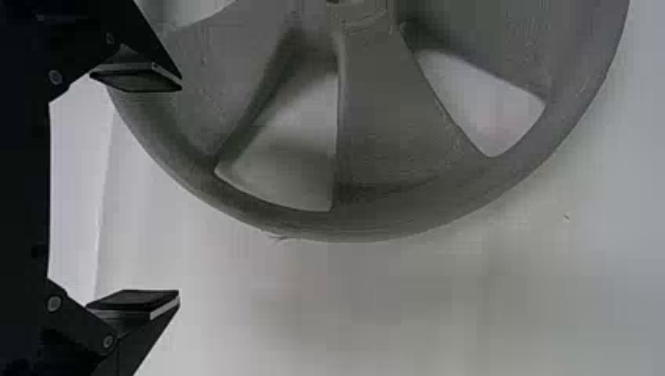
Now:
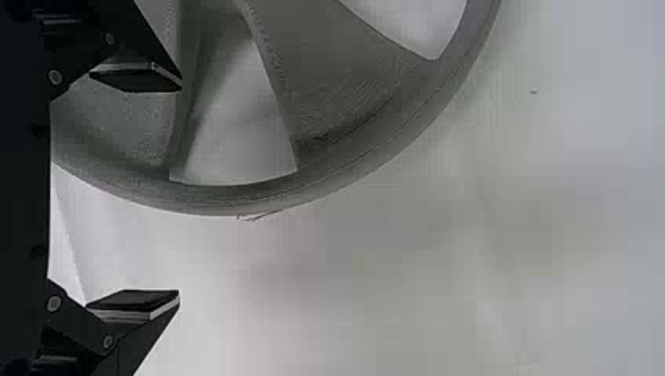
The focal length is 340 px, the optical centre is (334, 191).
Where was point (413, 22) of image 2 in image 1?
[483, 115]
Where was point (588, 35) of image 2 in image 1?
[637, 186]
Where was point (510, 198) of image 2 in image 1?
[513, 305]
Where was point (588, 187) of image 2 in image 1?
[588, 323]
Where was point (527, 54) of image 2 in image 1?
[575, 181]
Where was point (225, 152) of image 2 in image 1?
[271, 166]
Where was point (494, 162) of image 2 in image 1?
[510, 267]
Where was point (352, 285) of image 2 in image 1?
[340, 329]
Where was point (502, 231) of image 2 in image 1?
[495, 332]
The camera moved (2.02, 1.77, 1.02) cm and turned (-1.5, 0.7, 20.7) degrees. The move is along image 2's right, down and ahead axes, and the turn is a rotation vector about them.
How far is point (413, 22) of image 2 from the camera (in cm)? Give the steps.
Match in image 1: (483, 115)
Lens distortion: small
With the camera's turn undone = (483, 115) rotated by (1.5, -0.7, -20.7) degrees = (441, 59)
Parallax in y = 59 - 22 = 37 px
Pixels from centre = 59 - 191 = -132 px
Depth = (focal length × move down - pixels from centre × move ahead) / parallax = (340 × 1.77 - (-132) × 1.02) / 37 = (601.8 - (-134.64)) / 37 = 736.44 / 37 = 19.9 cm
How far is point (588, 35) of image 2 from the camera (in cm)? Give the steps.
Match in image 1: (637, 186)
Lens distortion: small
With the camera's turn undone = (637, 186) rotated by (1.5, -0.7, -20.7) degrees = (608, 72)
Parallax in y = 72 - 35 = 37 px
Pixels from centre = 72 - 191 = -119 px
Depth = (focal length × move down - pixels from centre × move ahead) / parallax = (340 × 1.77 - (-119) × 1.02) / 37 = (601.8 - (-121.38)) / 37 = 723.18 / 37 = 19.5 cm
